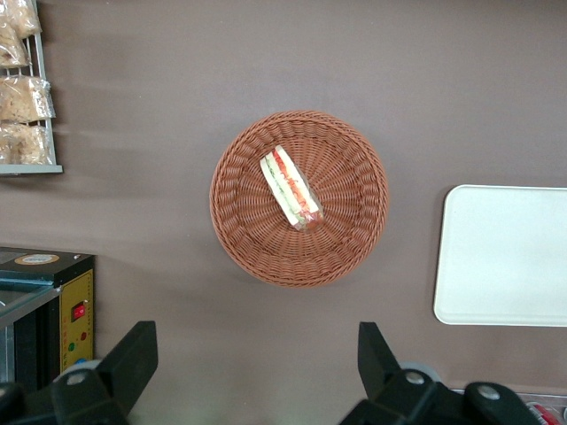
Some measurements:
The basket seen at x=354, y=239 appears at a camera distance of 0.60 metres.
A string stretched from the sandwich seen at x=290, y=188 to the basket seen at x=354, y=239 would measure 0.16 metres.
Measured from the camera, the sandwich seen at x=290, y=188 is 0.52 metres away.
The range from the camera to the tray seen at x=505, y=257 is 0.64 metres.
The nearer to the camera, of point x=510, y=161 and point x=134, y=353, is point x=134, y=353.
